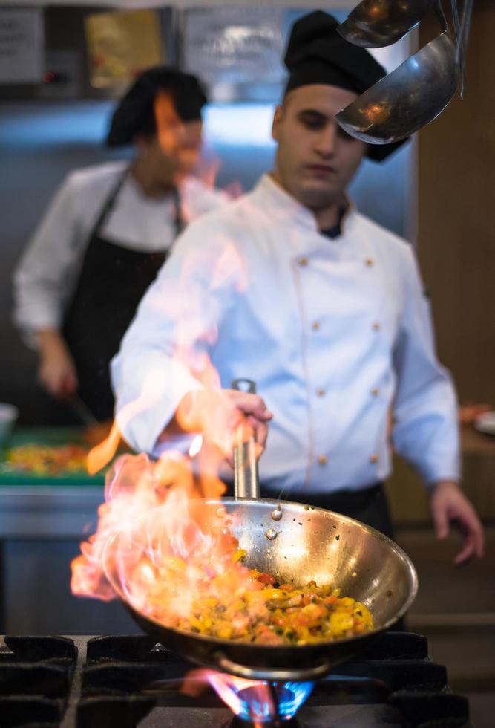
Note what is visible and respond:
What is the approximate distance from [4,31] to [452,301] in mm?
1842

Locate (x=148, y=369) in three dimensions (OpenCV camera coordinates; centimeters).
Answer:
(-17, 1, 133)

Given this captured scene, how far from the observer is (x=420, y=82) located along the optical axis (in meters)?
0.96

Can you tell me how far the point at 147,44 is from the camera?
7.66 feet

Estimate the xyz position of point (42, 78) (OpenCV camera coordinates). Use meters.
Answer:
(-0.62, -0.87, 2.35)

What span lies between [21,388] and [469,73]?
6.79ft

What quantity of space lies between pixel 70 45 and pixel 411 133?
1.66m

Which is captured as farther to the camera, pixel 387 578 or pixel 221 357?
pixel 221 357

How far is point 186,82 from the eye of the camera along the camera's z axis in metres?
2.19

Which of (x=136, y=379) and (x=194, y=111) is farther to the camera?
(x=194, y=111)

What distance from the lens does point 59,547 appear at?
2105mm

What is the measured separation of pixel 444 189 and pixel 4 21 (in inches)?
65.1

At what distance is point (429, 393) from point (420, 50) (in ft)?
3.35

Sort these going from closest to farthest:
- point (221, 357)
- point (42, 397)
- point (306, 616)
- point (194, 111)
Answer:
point (306, 616)
point (221, 357)
point (194, 111)
point (42, 397)

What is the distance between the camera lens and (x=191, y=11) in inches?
91.0

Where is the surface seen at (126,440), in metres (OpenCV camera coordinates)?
(-0.21, 0.14, 1.37)

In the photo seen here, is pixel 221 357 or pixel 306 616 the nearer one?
pixel 306 616

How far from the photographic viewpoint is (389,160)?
9.05 ft

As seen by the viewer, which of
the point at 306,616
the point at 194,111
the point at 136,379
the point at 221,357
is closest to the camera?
the point at 306,616

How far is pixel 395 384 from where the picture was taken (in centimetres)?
183

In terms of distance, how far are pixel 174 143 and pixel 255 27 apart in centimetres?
43

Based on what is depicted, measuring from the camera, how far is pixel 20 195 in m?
2.87

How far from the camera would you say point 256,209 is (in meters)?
1.65
